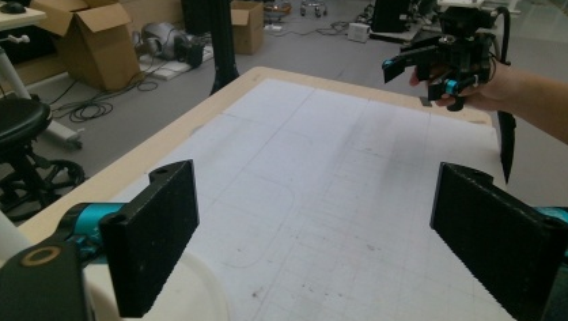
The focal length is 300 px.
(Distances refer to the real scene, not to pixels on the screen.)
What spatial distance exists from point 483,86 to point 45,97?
96.93 inches

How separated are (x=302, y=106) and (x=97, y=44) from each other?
183.0 cm

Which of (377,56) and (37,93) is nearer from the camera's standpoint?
(37,93)

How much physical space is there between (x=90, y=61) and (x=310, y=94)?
73.99 inches

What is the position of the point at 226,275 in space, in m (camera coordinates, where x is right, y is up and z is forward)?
(-0.063, -0.126, 0.321)

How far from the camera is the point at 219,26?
4.510 feet

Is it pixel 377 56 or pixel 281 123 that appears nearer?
pixel 281 123

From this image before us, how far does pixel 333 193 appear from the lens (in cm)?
42.3

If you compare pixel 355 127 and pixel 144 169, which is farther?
pixel 355 127

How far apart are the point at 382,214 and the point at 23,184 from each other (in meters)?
1.430

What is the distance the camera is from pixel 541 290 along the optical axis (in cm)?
6.2

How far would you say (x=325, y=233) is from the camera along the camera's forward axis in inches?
14.48

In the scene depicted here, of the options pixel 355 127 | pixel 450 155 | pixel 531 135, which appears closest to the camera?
pixel 450 155

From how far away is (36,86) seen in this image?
2082 mm

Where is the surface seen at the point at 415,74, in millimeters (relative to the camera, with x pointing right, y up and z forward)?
(200, 132, 448)

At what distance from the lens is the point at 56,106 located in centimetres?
186.7

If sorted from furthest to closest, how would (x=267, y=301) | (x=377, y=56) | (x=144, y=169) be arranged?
(x=377, y=56)
(x=144, y=169)
(x=267, y=301)

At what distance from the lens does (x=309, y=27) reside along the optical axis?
334.5 centimetres

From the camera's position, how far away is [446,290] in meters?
0.312

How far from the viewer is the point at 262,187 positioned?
43.0 centimetres

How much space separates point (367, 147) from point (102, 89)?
2.133 metres

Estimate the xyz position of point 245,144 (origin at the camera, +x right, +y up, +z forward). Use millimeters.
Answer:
(-67, 27, 510)

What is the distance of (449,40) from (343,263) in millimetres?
326
